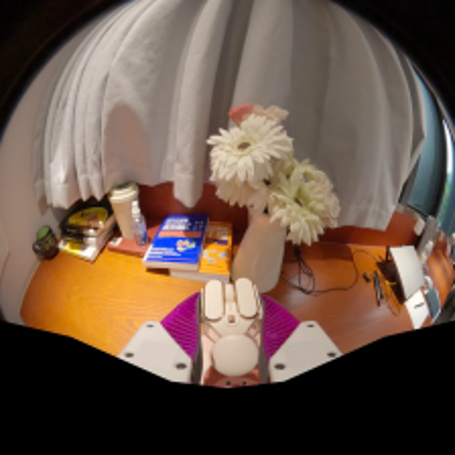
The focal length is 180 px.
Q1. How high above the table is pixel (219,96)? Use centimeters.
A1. Its height is 41.4 cm.

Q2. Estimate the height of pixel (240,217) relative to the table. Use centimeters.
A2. It's 6.4 cm up.

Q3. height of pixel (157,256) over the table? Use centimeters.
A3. It's 5.2 cm up.

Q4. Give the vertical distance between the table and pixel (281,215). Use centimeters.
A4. It's 25.6 cm up.

